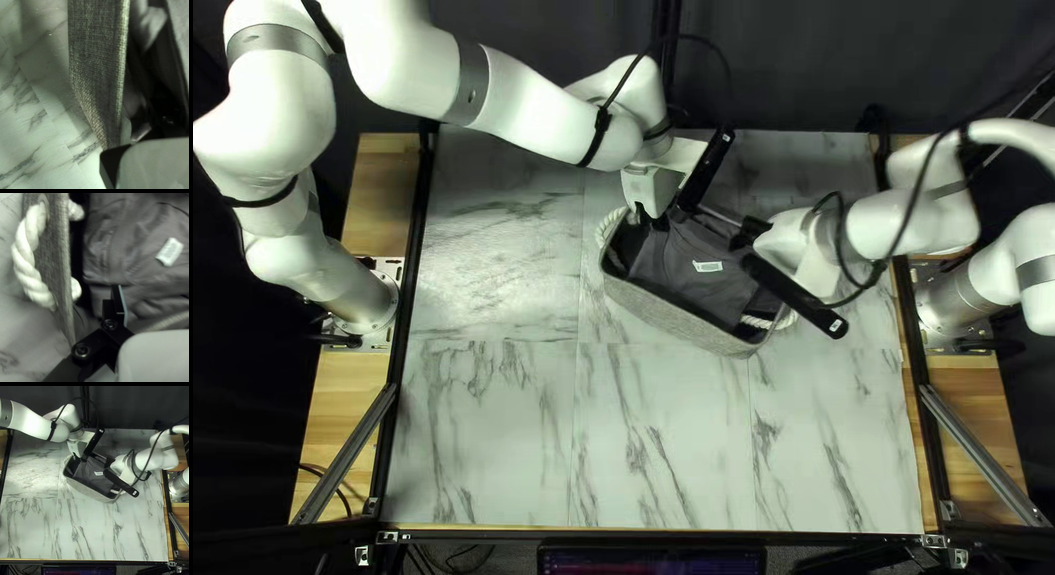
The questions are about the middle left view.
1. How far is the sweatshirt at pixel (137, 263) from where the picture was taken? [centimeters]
23.0cm
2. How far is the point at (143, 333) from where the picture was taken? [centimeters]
7.9cm
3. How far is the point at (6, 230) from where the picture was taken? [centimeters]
20.5cm
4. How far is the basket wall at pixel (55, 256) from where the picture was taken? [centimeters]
13.5cm
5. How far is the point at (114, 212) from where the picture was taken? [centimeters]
22.6cm
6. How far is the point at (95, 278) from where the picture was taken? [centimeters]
23.0cm
